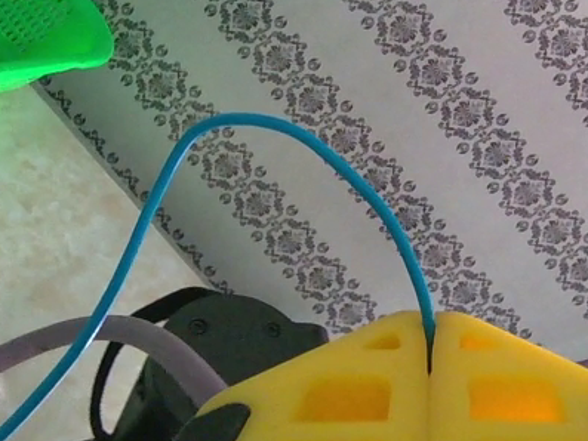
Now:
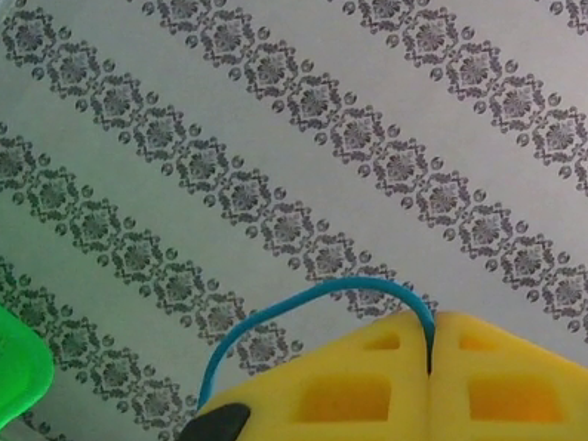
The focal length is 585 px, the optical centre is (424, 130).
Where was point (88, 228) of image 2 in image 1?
out of view
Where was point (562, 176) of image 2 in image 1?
out of view
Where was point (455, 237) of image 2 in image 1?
[533, 41]
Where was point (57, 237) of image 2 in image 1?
out of view
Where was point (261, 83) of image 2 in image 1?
out of view
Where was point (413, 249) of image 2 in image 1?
[489, 41]
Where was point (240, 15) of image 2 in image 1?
out of view
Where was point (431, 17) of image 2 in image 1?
out of view
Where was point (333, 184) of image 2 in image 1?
out of view
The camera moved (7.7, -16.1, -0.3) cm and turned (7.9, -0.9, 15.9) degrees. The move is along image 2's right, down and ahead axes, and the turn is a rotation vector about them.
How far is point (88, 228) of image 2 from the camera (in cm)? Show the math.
Match in image 1: out of view, so can't triangulate
Depth ≈ 66.5 cm
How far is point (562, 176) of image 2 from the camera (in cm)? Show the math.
Match in image 1: out of view, so can't triangulate
Depth ≈ 64.6 cm
